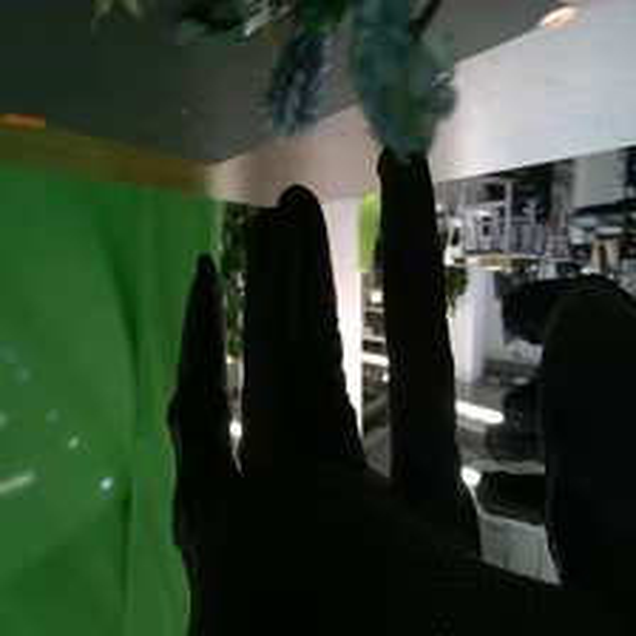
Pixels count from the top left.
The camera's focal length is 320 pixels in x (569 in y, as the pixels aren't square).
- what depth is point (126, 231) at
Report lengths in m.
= 1.167
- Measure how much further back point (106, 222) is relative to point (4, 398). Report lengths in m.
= 0.190
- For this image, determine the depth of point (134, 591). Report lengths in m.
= 1.212
